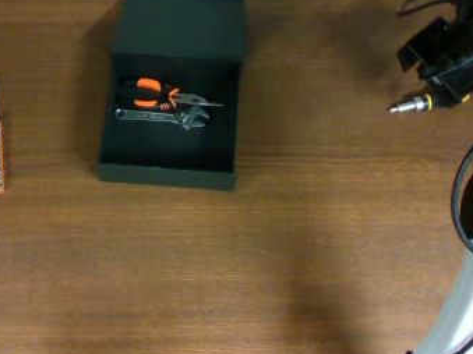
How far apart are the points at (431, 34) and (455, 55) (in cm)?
6.8
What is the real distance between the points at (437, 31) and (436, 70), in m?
0.06
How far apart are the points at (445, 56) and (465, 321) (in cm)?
33.9
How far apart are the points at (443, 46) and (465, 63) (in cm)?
3.4
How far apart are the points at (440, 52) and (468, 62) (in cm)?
3.6
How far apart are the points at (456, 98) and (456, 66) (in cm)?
4.8
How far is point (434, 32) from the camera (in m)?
0.85
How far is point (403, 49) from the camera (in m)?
0.87
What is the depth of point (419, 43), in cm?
84.1
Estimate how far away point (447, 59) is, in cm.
79.8
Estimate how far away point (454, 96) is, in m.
0.84
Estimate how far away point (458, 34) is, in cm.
75.4
